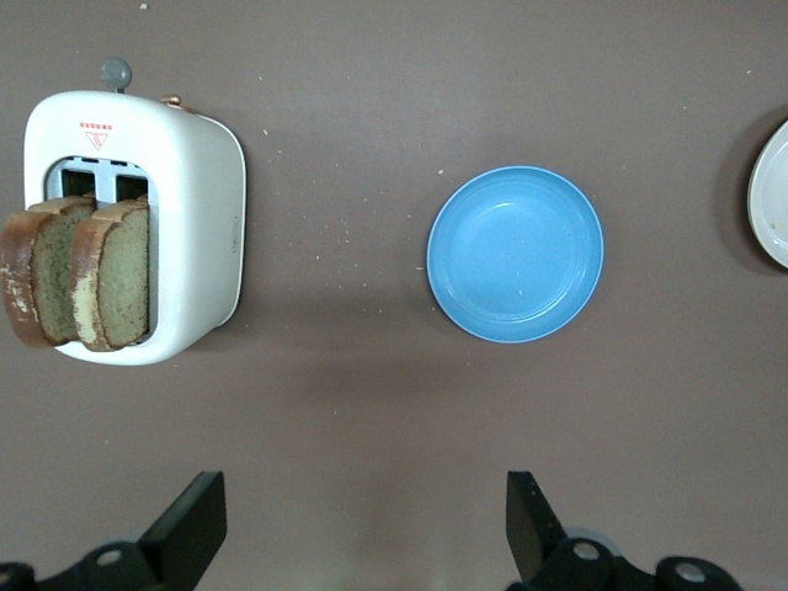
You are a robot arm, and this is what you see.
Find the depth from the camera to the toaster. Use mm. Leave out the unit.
364
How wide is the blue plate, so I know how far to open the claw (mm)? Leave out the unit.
197
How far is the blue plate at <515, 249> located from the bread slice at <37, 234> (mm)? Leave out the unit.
440
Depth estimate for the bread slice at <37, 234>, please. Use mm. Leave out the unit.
318
